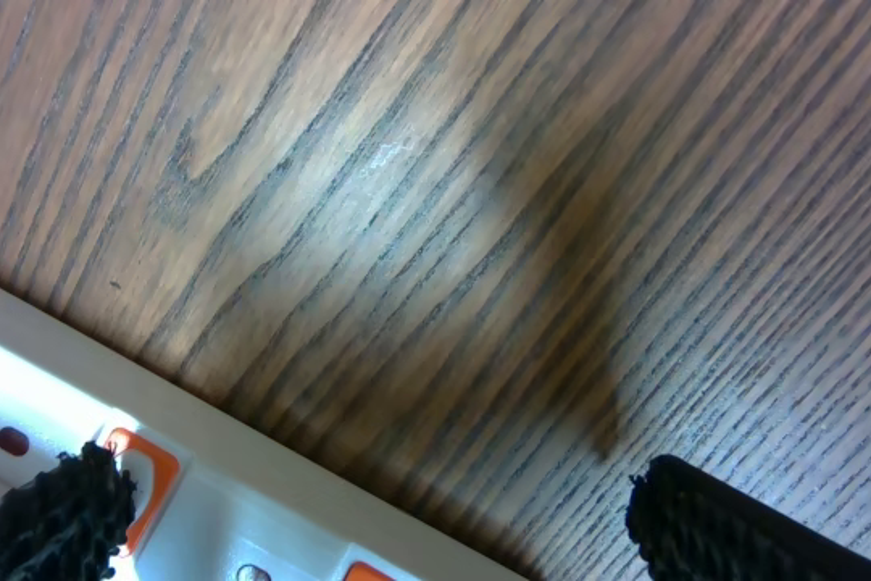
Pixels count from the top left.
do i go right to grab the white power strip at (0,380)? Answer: No.
